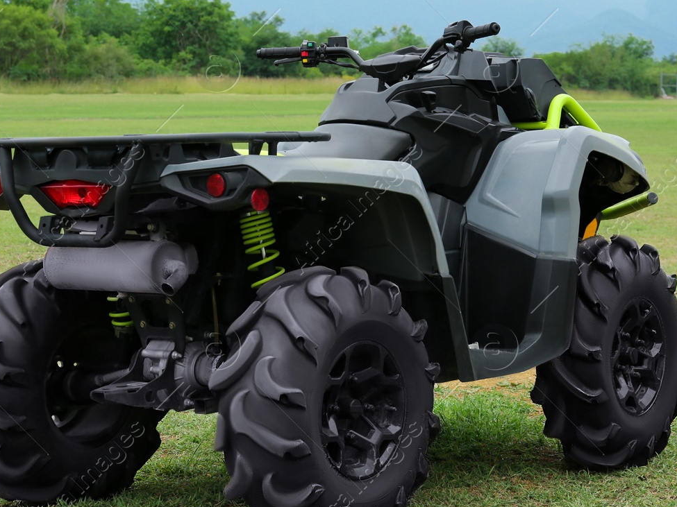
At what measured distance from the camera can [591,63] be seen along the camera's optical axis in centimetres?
6936

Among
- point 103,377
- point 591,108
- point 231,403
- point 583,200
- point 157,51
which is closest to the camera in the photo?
point 231,403

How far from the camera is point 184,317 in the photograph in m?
4.57

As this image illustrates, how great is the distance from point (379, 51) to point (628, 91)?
6876 cm

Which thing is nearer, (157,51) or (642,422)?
(642,422)

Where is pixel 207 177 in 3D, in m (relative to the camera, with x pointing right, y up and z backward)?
(-0.45, 0.26, -4.09)

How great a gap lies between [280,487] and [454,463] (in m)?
1.65

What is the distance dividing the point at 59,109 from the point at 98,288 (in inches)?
1461

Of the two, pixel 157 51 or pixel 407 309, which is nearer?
pixel 407 309

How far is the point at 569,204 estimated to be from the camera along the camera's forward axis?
528 cm

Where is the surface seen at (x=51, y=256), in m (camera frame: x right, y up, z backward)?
(-1.10, -0.01, -4.61)

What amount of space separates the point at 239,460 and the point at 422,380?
0.86m

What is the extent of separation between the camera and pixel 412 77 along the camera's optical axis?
17.6 feet

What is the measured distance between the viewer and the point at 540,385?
5.47m

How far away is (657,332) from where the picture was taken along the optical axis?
5.78 m

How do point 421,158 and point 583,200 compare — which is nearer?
point 421,158

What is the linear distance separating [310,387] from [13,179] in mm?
1310

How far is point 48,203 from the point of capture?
441cm

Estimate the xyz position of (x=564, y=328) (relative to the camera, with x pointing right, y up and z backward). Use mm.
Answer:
(1004, -332, -5303)

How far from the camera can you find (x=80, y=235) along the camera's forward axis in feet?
14.2

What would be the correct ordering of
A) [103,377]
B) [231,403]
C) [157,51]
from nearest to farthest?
[231,403] → [103,377] → [157,51]

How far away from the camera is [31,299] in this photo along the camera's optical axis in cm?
485

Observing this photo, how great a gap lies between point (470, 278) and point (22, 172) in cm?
209
